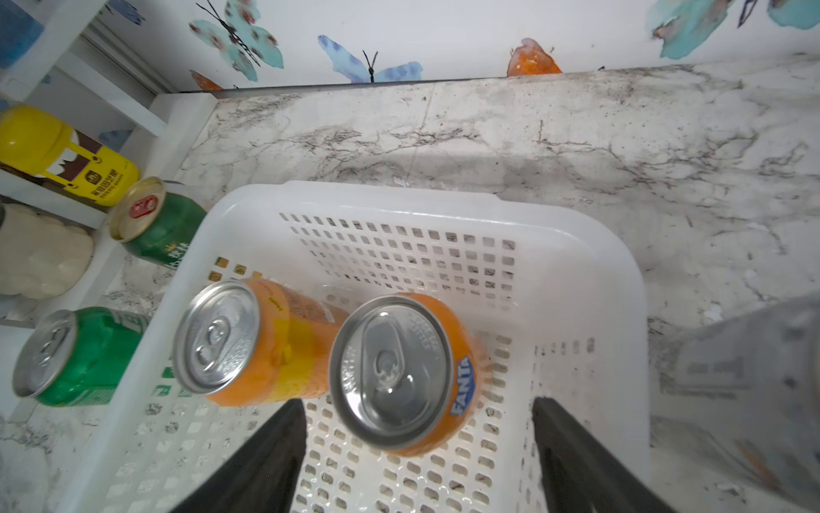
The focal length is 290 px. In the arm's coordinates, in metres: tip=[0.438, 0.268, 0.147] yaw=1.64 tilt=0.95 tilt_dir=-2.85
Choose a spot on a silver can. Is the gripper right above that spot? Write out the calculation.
Silver can: at (736, 372)
Going straight down, the gripper lands at: (422, 417)
Gap right in the picture ≈ 0.097 m
Gap up in the picture ≈ 0.012 m
Picture right, in the arm's axes = (cos(yaw), sin(yaw)) = (cos(1.64), sin(1.64)) = (-0.069, 0.998)
Picture up, in the arm's axes = (-sin(yaw), cos(yaw)) = (-0.998, -0.069)
Move = gap right × picture right + gap up × picture up = 0.097 × (-0.069, 0.998) + 0.012 × (-0.998, -0.069) = (-0.019, 0.096) m
New position = tip + move = (0.438, 0.268) + (-0.019, 0.096) = (0.419, 0.364) m
Length of the move = √((-0.019)² + 0.096²) = 0.098 m
Lined up (within 0.02 m)? 0.098 ≥ 0.02, so no
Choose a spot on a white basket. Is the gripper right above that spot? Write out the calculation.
White basket: at (536, 275)
Going straight down, the gripper lands at: (422, 417)
Gap right in the picture ≈ 0.054 m
Gap up in the picture ≈ 0.064 m
Picture right, in the arm's axes = (cos(yaw), sin(yaw)) = (cos(1.64), sin(1.64)) = (-0.069, 0.998)
Picture up, in the arm's axes = (-sin(yaw), cos(yaw)) = (-0.998, -0.069)
Move = gap right × picture right + gap up × picture up = 0.054 × (-0.069, 0.998) + 0.064 × (-0.998, -0.069) = (-0.068, 0.049) m
New position = tip + move = (0.438, 0.268) + (-0.068, 0.049) = (0.370, 0.317) m
Length of the move = √((-0.068)² + 0.049²) = 0.084 m
Lined up (within 0.02 m)? 0.084 ≥ 0.02, so no
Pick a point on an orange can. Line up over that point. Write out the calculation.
Orange can: at (254, 334)
Going straight down, the gripper lands at: (422, 417)
Gap right in the picture ≈ -0.082 m
Gap up in the picture ≈ 0.032 m
Picture right, in the arm's axes = (cos(yaw), sin(yaw)) = (cos(1.64), sin(1.64)) = (-0.069, 0.998)
Picture up, in the arm's axes = (-sin(yaw), cos(yaw)) = (-0.998, -0.069)
Move = gap right × picture right + gap up × picture up = -0.082 × (-0.069, 0.998) + 0.032 × (-0.998, -0.069) = (-0.026, -0.084) m
New position = tip + move = (0.438, 0.268) + (-0.026, -0.084) = (0.412, 0.184) m
Length of the move = √((-0.026)² + (-0.084)²) = 0.088 m
Lined up before moving (within 0.02 m)? 0.088 ≥ 0.02, so no
